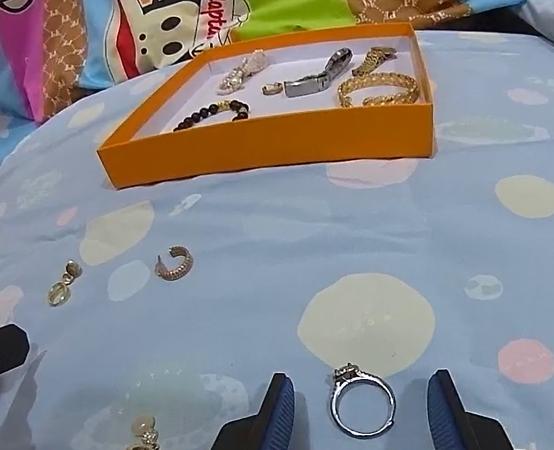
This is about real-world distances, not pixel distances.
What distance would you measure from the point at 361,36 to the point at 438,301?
30.8 centimetres

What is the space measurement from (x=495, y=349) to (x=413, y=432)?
41 mm

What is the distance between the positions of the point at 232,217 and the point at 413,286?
102mm

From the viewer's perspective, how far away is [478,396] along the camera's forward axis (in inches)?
4.31

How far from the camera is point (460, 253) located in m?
0.157

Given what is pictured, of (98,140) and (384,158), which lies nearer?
(384,158)

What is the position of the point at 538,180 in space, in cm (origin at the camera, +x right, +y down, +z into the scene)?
(12.9, -2.7, 18.0)

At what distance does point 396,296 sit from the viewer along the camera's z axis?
0.488 feet

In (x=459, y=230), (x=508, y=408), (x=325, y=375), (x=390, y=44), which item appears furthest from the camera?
(x=390, y=44)

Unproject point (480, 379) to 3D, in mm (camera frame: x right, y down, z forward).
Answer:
(63, 48, 114)

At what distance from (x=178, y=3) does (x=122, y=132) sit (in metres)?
0.326

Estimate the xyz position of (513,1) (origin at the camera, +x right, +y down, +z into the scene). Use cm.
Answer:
(25.9, -28.0, 38.8)

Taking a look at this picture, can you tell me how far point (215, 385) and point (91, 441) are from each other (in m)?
0.058

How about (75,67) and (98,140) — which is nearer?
(98,140)

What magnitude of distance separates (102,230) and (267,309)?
0.138m

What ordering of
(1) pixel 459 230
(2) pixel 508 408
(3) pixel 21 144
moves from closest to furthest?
(2) pixel 508 408, (1) pixel 459 230, (3) pixel 21 144

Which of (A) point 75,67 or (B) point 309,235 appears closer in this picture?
(B) point 309,235

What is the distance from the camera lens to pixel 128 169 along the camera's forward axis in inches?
10.29

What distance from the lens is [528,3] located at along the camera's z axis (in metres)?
0.375

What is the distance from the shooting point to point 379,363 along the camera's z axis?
0.424 ft

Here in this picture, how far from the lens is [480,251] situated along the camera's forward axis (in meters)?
0.155

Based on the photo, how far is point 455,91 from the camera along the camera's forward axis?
27.6 cm

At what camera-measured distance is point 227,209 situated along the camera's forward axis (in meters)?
0.220
